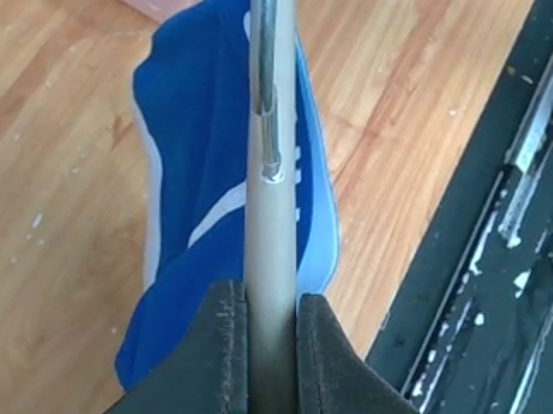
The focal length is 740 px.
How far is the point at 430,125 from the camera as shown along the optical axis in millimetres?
515

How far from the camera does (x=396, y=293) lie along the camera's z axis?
473mm

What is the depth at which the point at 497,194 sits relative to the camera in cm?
51.2

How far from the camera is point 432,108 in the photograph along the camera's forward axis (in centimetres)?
52.0

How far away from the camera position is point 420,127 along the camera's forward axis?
0.512 m

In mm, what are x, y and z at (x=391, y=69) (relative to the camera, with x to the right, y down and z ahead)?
(81, -97, 522)

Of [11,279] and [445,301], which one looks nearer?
[11,279]

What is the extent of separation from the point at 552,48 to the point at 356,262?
9.66 inches

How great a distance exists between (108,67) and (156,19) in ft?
0.149

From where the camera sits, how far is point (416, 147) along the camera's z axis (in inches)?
19.94

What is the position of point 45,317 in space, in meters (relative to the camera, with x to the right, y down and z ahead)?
(-0.130, 0.062, 0.417)

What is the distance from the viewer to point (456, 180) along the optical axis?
1.680 ft

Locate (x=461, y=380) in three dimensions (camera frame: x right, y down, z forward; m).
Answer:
(0.116, 0.109, 0.461)

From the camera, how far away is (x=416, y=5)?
21.45 inches

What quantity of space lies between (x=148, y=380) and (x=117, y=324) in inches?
13.48

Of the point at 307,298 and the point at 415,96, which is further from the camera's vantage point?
the point at 415,96

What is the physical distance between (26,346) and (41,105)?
0.482 ft

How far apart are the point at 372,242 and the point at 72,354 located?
19.6 centimetres

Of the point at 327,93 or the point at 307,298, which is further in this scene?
the point at 327,93

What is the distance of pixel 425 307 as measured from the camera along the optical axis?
475 mm

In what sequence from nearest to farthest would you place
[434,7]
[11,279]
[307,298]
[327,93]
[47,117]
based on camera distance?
[307,298], [11,279], [47,117], [327,93], [434,7]

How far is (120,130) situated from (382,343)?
210mm

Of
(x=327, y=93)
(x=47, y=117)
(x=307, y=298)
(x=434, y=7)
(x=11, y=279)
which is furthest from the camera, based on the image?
(x=434, y=7)
